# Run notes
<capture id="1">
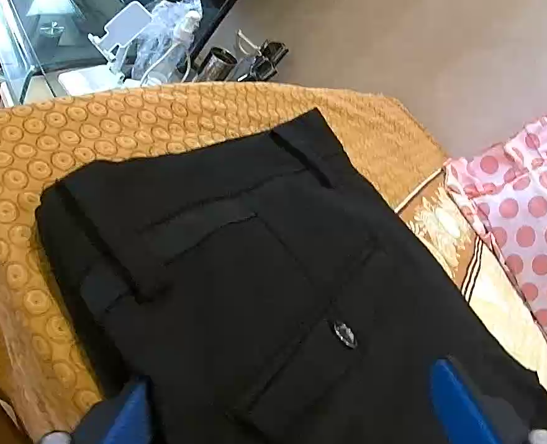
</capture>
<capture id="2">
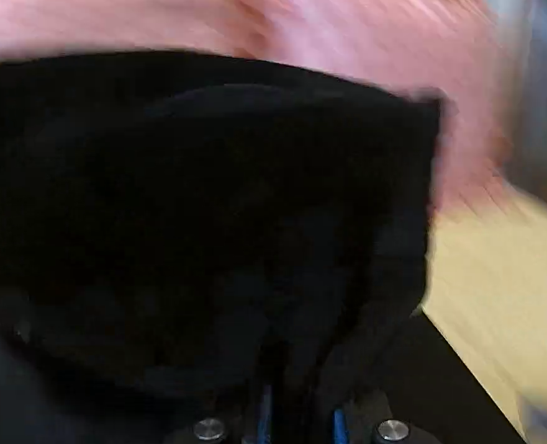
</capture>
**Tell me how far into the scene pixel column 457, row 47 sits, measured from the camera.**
approximately 53.0 centimetres

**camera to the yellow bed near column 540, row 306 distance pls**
approximately 32.3 centimetres

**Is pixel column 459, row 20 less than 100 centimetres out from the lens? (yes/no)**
yes

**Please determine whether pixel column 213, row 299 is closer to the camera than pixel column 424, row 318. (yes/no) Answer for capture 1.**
yes

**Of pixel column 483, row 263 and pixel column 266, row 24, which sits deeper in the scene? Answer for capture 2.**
pixel column 266, row 24

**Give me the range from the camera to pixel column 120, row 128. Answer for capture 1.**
approximately 17.8 centimetres

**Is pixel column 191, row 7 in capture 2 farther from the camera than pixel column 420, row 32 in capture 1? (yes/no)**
no

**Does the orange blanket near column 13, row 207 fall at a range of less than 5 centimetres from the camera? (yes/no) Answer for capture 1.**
no

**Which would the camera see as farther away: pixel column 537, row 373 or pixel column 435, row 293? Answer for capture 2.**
pixel column 435, row 293

